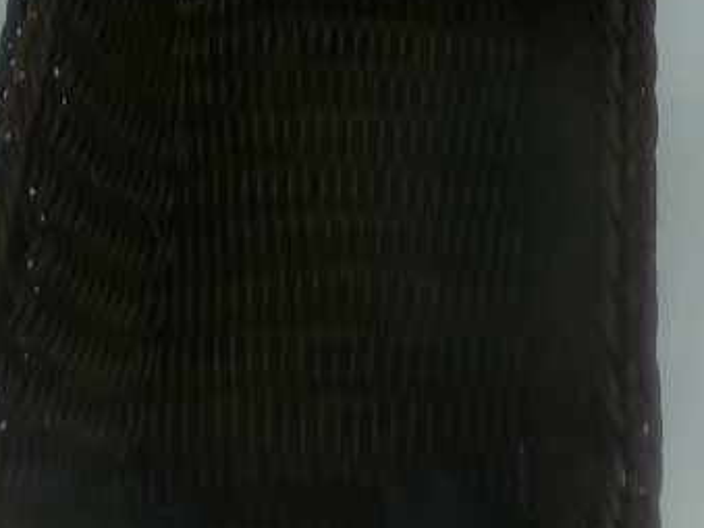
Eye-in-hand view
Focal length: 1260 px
Operator: How long would a straight line from the black basket @ column 308, row 267 to point column 131, row 360 be in centimeters? No need to be exact.
Robot: distance from the black basket @ column 308, row 267 to point column 131, row 360 is roughly 7 centimetres
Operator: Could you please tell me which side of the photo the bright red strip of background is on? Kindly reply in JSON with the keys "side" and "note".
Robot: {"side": "right", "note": "The strip of background is pale grey, not bright red."}
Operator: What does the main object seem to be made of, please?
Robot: It seems to be made of woven strands, perhaps wicker or a plastic imitation of it.
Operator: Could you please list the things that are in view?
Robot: A dark, basket-like woven object fills most of the view, with a plain pale grey surface along the right side.
Operator: Given the black basket @ column 308, row 267 and point column 7, row 317, return the one closer to the camera.
Robot: Between the black basket @ column 308, row 267 and point column 7, row 317, the one more in the foreground is point column 7, row 317.
Operator: Does point column 391, row 339 or point column 634, row 171 sit farther from the camera?
Robot: Between point column 391, row 339 and point column 634, row 171, the greater distance from the camera belongs to point column 391, row 339.
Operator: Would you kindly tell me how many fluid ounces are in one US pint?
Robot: 16 US fluid ounces
